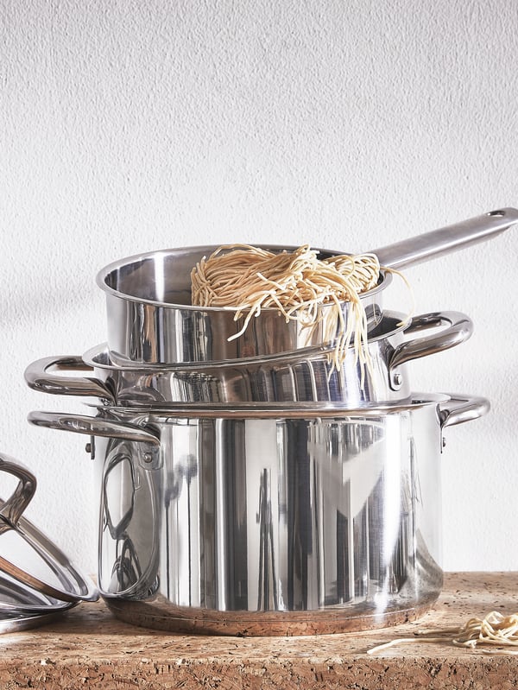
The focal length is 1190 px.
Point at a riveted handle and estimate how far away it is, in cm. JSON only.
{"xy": [92, 426], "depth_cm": 80.6}
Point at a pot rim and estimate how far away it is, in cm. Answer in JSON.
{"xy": [279, 408], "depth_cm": 79.1}
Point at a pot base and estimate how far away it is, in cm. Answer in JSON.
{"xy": [262, 618], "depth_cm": 79.9}
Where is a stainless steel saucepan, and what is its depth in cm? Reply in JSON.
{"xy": [271, 512], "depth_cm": 79.4}
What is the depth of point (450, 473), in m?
1.03
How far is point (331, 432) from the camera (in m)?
0.80
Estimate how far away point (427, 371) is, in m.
1.02
